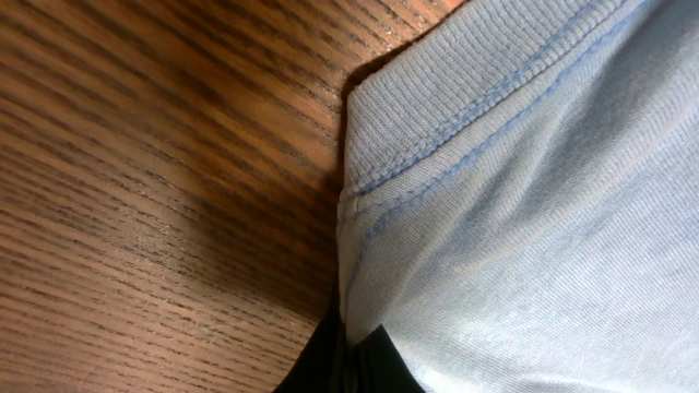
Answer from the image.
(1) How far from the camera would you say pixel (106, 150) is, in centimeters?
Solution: 6.7 centimeters.
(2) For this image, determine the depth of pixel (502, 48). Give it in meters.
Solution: It's 0.070 meters away.
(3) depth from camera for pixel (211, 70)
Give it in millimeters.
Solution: 64 millimeters from the camera.
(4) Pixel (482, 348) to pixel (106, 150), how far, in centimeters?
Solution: My estimate is 11.2 centimeters.
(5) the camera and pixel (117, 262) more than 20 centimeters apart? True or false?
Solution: False.
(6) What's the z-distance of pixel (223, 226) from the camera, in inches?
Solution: Around 3.0 inches.
